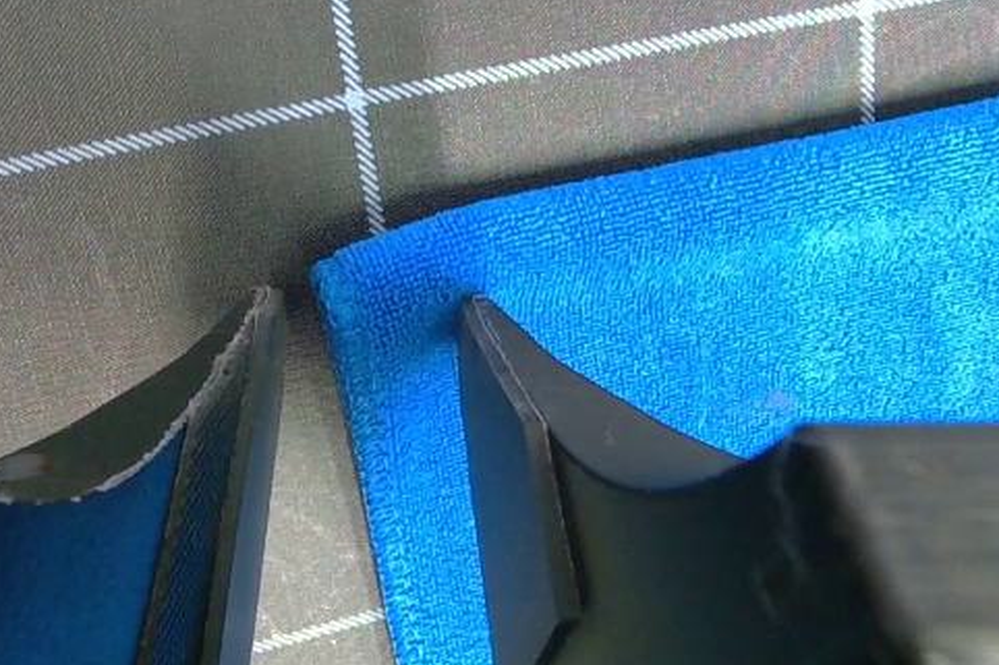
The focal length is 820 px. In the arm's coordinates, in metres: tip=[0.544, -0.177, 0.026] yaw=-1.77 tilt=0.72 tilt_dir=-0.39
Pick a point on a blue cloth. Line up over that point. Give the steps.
Blue cloth: at (852, 274)
Spot straight below the gripper: (369, 311)
Gap right in the image ≈ 0.099 m
Gap up in the image ≈ 0.003 m
Image right, in the arm's axes = (cos(yaw), sin(yaw)) = (cos(-1.77), sin(-1.77)) = (-0.198, -0.980)
Image up, in the arm's axes = (-sin(yaw), cos(yaw)) = (0.980, -0.198)
Move = gap right × image right + gap up × image up = 0.099 × (-0.198, -0.980) + 0.003 × (0.980, -0.198) = (-0.017, -0.098) m
Target = tip + move = (0.544, -0.177) + (-0.017, -0.098) = (0.527, -0.275) m
Distance to move = √((-0.017)² + (-0.098)²) = 0.099 m
Lined up to begin with (within 0.02 m)? 0.099 ≥ 0.02, so no
